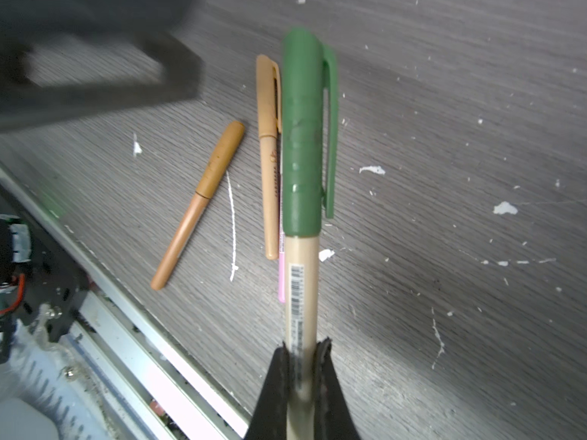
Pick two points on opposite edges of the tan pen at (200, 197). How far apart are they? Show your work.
Actual size ≈ 13.8 cm
Opposite edges: (154, 289), (239, 122)
Apparent size = √((239 - 154)² + (289 - 122)²) = 187 px
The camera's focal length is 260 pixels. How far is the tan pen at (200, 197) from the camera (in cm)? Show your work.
Distance = focal length × actual size / apparent size = 260 × 13.8 / 187 = 19.2 cm
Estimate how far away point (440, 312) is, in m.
0.149
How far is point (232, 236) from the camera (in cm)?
19.4
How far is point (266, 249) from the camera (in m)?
0.176
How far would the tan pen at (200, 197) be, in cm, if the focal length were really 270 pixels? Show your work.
Distance = focal length × actual size / apparent size = 270 × 13.8 / 187 = 19.9 cm
